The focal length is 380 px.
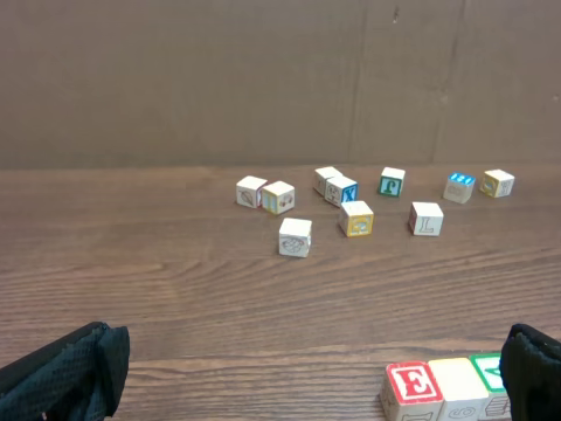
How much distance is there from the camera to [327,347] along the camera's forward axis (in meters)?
0.302

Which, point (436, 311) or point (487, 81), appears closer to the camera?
point (436, 311)

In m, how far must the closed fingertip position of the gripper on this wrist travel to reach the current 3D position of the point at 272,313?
0.246

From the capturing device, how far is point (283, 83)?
56.8 cm

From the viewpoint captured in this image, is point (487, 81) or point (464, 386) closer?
point (464, 386)

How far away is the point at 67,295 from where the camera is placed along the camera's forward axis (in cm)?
35.5

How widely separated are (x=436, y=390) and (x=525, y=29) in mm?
558

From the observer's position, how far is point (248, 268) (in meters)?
0.391

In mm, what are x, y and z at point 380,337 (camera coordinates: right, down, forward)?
(83, 105, 311)

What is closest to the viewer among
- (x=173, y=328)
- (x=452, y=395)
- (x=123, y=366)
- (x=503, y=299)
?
(x=123, y=366)

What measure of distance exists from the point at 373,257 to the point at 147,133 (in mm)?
401

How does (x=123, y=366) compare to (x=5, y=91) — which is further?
(x=5, y=91)

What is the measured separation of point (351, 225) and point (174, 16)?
36.9 cm

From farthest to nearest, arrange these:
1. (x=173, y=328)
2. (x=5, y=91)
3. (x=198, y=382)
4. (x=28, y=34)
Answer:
1. (x=5, y=91)
2. (x=28, y=34)
3. (x=173, y=328)
4. (x=198, y=382)

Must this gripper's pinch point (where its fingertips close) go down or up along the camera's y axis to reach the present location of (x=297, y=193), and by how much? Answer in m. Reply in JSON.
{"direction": "up", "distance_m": 0.058}

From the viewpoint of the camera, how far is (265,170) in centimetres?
61.0

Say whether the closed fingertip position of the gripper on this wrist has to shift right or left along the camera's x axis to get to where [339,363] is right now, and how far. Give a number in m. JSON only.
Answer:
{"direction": "right", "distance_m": 0.042}

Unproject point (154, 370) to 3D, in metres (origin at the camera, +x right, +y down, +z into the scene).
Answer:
(-0.093, 0.118, 0.285)

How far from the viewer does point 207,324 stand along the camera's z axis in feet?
1.062

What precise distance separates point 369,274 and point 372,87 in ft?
1.054

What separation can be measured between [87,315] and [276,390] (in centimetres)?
18.0

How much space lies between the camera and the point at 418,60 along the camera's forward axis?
21.89 inches

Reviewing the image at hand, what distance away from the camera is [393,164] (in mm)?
638

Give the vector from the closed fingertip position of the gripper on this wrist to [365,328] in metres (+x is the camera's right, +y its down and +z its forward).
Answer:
(0.069, 0.066, 0.225)

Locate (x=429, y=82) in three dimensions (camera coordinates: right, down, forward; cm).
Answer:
(23.0, -19.7, 57.3)

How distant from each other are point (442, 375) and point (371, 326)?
0.271 ft

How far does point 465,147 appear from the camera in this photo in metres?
0.629
